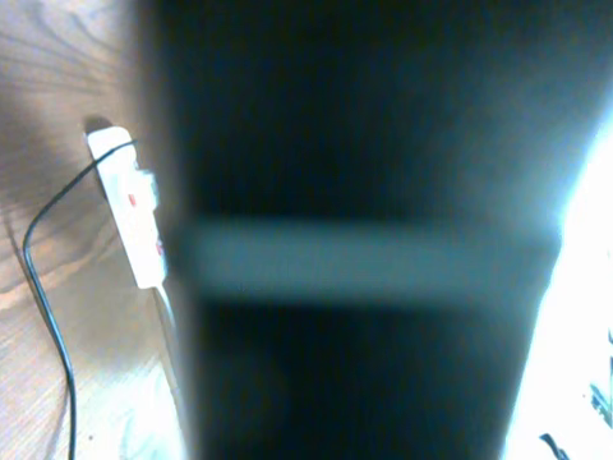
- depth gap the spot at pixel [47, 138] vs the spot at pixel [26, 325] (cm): 6.3
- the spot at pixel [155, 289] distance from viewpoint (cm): 58.0
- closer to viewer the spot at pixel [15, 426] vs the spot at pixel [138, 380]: spot at pixel [15, 426]
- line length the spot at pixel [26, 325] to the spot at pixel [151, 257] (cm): 19.2
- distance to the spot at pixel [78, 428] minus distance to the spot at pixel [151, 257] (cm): -14.2
